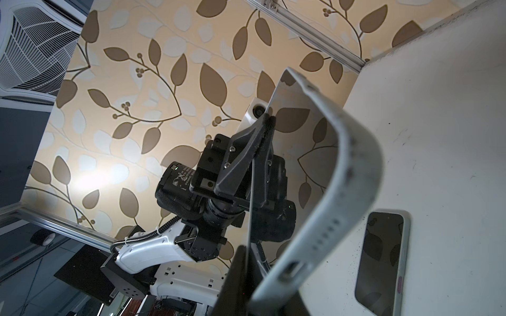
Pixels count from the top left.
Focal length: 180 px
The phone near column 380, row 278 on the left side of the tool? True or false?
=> False
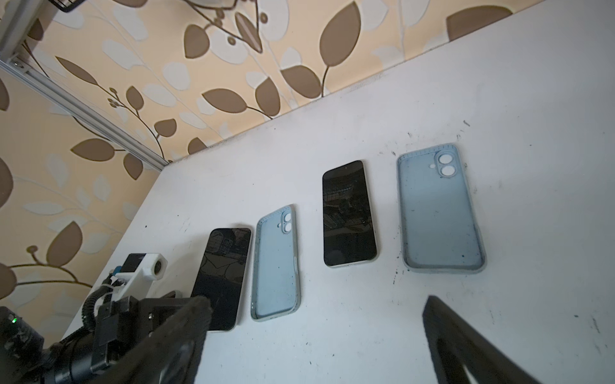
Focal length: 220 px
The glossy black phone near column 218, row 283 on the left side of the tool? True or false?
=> True
